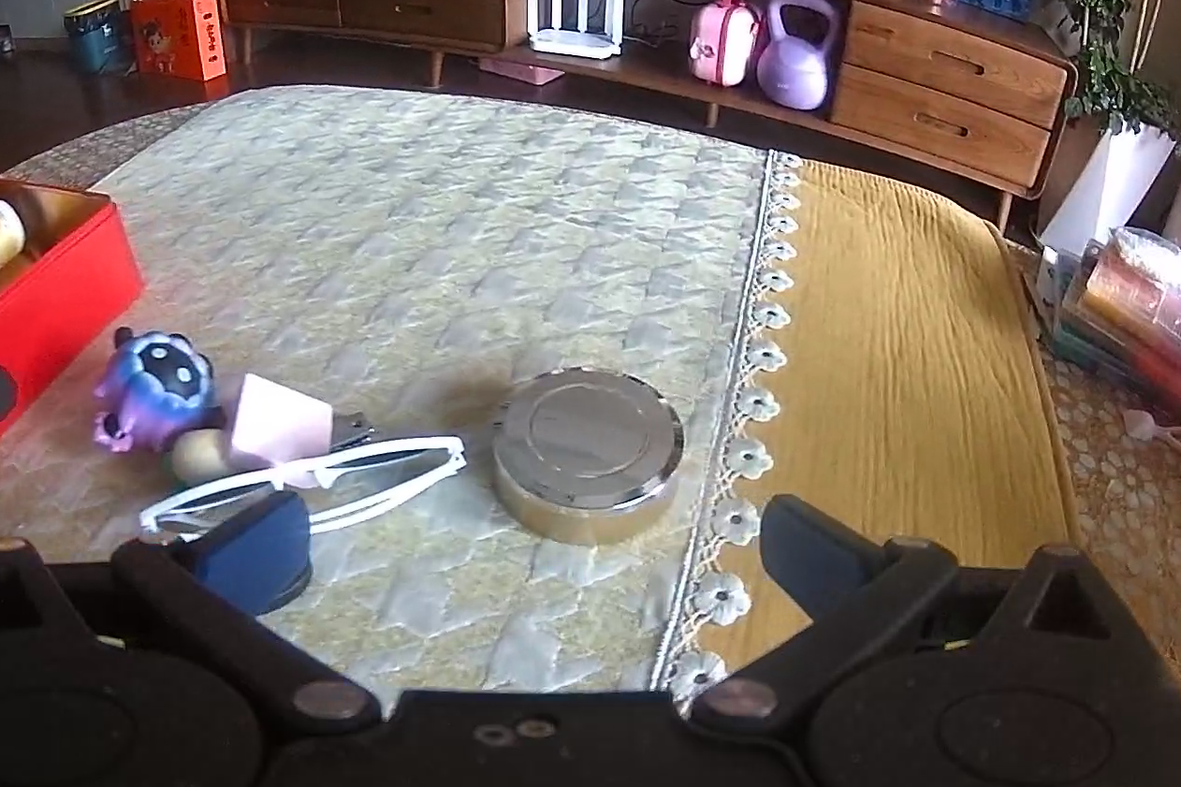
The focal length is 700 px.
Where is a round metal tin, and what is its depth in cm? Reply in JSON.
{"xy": [586, 451], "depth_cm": 25.9}
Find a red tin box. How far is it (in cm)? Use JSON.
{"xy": [56, 297], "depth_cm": 30.9}
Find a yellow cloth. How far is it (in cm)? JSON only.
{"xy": [899, 297], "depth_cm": 38.1}
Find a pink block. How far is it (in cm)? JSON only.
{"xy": [276, 418], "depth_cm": 26.9}
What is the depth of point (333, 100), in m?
0.568
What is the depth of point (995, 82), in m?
1.157
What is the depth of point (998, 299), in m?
0.381
